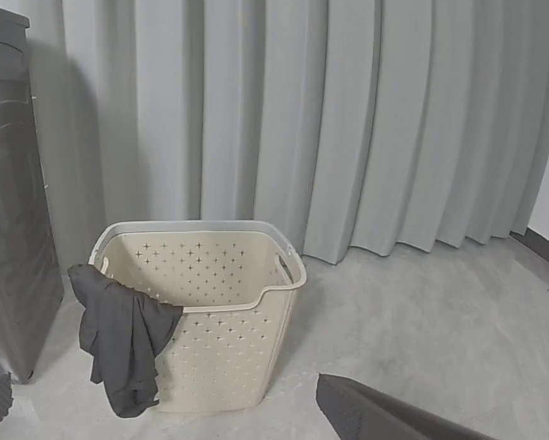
the surface at (x=21, y=210)-to-surface at (x=234, y=204) depth gap: 476 millimetres
the surface at (x=460, y=223) camera distance: 1463 millimetres
larger camera distance the surface at (x=198, y=9) or the surface at (x=318, y=260): The surface at (x=318, y=260)
the surface at (x=156, y=183) z-depth: 999 millimetres
depth at the surface at (x=328, y=263): 1323 millimetres
real distance the surface at (x=460, y=223) to the surface at (x=198, y=9): 1345 millimetres
